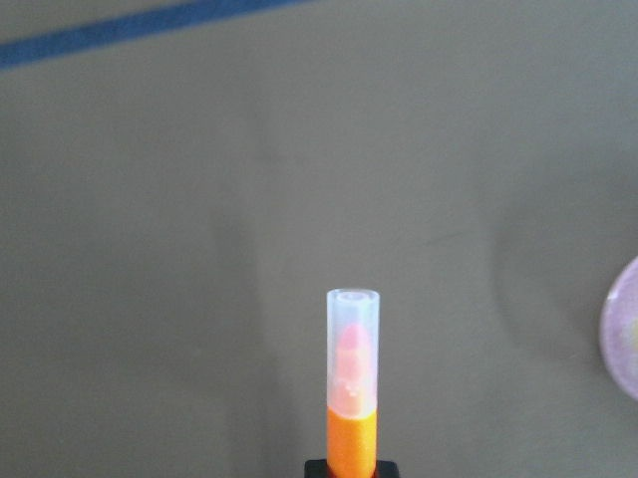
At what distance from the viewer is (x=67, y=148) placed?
18.8 cm

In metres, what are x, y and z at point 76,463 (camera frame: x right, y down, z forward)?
(-0.105, 0.096, 0.199)

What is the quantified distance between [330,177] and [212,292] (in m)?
0.069

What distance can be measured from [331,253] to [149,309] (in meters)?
0.080

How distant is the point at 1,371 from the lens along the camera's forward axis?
7.64 inches

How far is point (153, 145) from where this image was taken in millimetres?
190

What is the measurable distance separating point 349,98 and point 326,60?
0.018 metres

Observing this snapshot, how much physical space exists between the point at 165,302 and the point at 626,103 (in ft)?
0.709

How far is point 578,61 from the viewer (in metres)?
0.200

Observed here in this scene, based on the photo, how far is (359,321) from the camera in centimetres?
13.0

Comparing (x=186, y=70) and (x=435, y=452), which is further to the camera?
(x=435, y=452)

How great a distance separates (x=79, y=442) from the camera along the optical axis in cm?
19.8

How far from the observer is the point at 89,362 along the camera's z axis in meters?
0.196

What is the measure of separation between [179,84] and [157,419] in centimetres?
14.2

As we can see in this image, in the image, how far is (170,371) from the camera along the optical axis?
19.8cm

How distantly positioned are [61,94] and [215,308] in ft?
0.350

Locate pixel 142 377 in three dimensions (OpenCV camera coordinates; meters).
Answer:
(-0.076, 0.058, 0.198)

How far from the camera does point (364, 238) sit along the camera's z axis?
0.198 m

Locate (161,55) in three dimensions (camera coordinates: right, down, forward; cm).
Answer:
(-6.4, -7.5, 18.7)
